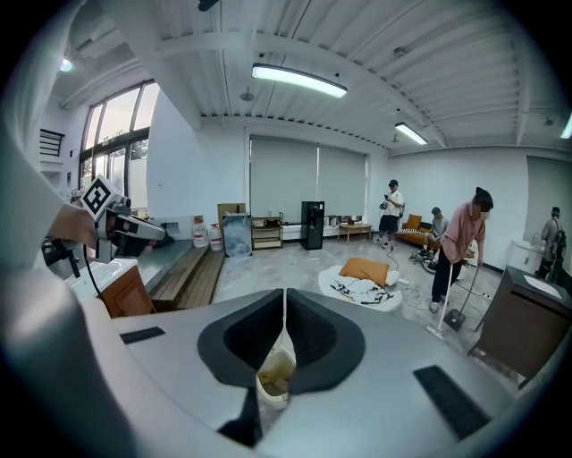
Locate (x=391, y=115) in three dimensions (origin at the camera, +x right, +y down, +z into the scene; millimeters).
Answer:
(2018, -2130, 1804)

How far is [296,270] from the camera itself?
201.0 cm

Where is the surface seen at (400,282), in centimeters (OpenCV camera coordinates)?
(160.1, 82.3, 149.0)

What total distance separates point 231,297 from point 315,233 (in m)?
1.958

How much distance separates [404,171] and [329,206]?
2739mm

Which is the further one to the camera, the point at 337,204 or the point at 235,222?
the point at 337,204

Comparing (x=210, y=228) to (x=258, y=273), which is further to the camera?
(x=210, y=228)

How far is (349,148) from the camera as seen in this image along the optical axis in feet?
10.514

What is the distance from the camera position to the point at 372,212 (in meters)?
3.771

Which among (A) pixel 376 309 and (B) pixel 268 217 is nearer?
(A) pixel 376 309

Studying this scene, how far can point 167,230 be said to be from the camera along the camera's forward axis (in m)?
2.160

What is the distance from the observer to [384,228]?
2774 mm

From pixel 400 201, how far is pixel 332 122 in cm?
234.3

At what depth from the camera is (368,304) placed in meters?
0.952

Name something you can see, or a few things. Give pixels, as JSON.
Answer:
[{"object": "bin", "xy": [273, 380]}]

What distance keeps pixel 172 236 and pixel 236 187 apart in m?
1.683

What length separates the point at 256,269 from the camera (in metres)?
2.004

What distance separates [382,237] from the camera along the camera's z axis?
2937 millimetres
